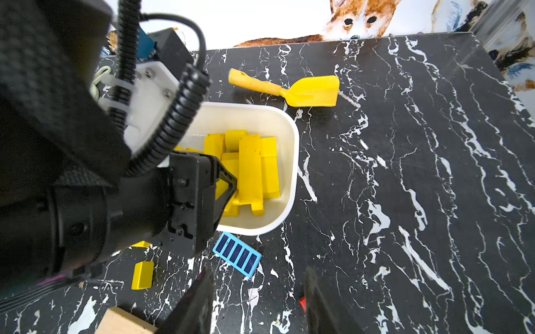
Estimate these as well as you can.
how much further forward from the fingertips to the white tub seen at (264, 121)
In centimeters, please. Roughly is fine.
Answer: 22 cm
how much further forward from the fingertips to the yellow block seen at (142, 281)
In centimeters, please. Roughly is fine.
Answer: 9 cm
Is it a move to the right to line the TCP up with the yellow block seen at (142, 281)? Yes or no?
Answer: No
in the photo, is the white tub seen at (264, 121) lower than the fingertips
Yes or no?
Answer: No
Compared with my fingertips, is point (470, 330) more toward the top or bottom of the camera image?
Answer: Bottom
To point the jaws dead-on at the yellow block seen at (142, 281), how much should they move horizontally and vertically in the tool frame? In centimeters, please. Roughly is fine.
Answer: 15 cm left / 13 cm down
